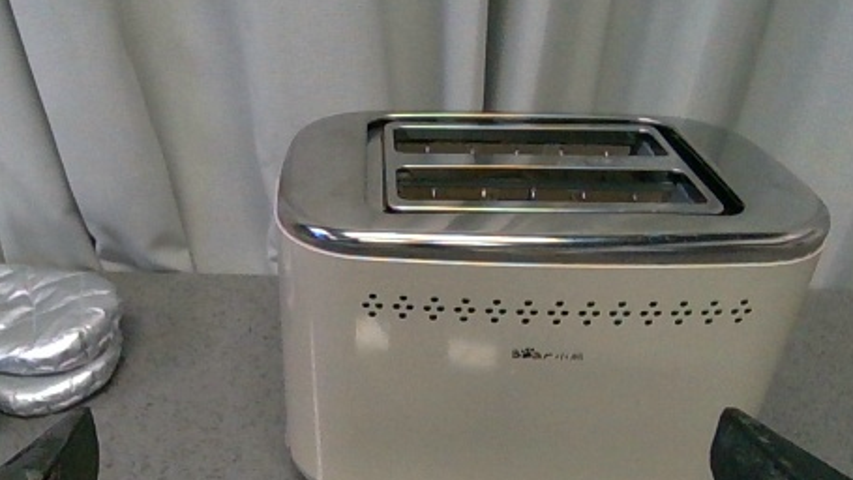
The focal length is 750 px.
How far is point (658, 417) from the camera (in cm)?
35.3
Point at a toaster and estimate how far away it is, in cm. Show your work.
Location: (535, 302)
Opposite edges: (282, 310), (793, 319)
Size in the image = √((793 − 282)² + (319 − 310)²) = 511 px
Actual size ≈ 23.1 cm
Distance = focal length × actual size ÷ size in the image = 750 × 23.1 ÷ 511 = 33.9 cm
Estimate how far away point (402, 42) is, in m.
0.544
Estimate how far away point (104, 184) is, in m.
0.572
